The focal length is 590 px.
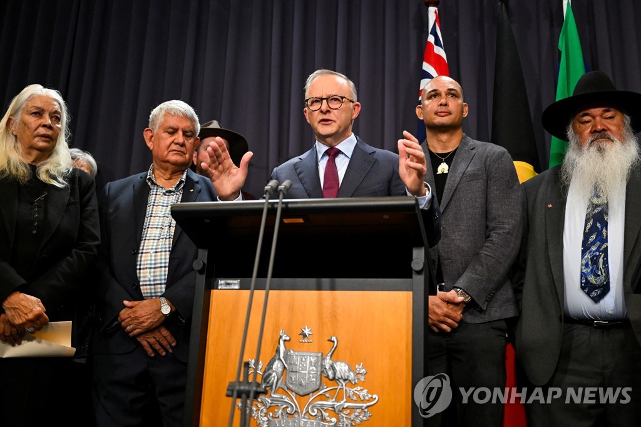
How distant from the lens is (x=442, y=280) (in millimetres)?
2598

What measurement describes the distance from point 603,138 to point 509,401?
134 cm

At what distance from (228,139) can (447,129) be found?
157cm

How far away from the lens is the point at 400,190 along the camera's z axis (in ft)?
7.39

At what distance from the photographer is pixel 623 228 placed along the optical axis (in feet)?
8.25

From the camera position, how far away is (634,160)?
279 centimetres

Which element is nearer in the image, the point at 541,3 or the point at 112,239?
the point at 112,239

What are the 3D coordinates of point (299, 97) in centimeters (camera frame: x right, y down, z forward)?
(-15, -81, 416)

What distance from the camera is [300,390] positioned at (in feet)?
4.72

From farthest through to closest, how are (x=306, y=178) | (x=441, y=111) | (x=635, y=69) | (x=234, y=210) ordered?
(x=635, y=69) > (x=441, y=111) > (x=306, y=178) > (x=234, y=210)

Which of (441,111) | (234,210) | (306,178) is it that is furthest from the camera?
(441,111)

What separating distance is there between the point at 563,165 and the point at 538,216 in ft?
1.14

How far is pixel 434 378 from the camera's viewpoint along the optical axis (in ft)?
6.64

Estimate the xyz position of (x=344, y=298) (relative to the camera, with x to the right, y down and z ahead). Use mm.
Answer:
(61, 215, 1483)

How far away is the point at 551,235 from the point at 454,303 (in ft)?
1.92

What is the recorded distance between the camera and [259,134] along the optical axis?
4.18m

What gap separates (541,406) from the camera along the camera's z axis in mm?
2459

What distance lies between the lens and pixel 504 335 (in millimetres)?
2514

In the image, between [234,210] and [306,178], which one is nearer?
[234,210]

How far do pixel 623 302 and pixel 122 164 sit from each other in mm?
3359

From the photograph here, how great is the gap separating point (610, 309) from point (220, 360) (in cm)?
170

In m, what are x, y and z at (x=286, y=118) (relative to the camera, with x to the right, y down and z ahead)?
(-0.24, -0.68, 4.21)

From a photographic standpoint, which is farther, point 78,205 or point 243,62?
point 243,62
